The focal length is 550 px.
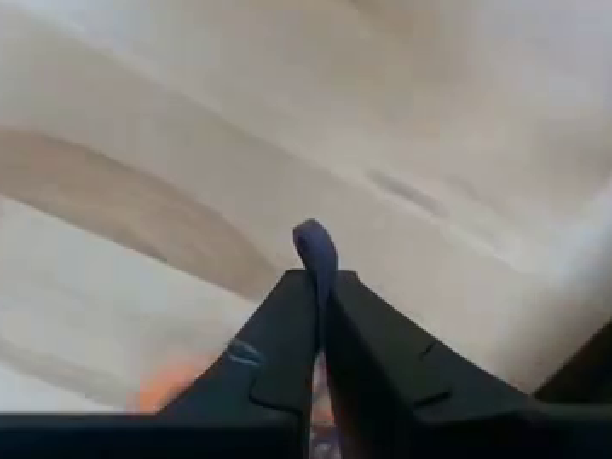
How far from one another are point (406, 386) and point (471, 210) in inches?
3.98

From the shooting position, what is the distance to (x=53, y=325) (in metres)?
0.16

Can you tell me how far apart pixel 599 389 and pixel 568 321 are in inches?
0.92

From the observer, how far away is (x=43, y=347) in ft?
0.55

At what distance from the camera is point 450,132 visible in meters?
0.14

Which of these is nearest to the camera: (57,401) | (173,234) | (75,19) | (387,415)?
(387,415)

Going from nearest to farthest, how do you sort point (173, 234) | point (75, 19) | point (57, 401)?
point (75, 19), point (173, 234), point (57, 401)

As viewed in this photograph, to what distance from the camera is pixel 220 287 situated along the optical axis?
0.16 m

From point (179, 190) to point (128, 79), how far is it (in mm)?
31

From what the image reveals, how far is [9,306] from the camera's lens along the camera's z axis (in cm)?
15.8

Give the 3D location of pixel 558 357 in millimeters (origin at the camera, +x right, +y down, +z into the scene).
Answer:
(84, 43, 193)

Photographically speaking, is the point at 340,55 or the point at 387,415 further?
the point at 340,55

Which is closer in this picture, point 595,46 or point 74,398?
point 595,46

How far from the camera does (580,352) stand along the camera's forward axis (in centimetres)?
18.9

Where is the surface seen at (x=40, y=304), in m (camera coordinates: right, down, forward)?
(-0.078, 0.022, 0.159)

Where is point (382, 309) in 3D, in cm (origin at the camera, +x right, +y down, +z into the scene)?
(1.2, 1.2, 8.8)

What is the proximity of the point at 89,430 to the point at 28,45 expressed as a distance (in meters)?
0.11

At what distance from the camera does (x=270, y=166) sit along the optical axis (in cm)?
14.3

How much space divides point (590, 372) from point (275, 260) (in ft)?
0.36

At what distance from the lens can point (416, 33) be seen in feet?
0.42

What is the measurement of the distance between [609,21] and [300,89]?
0.245 feet

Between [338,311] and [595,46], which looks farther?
[595,46]

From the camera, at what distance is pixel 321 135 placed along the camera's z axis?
5.53 inches
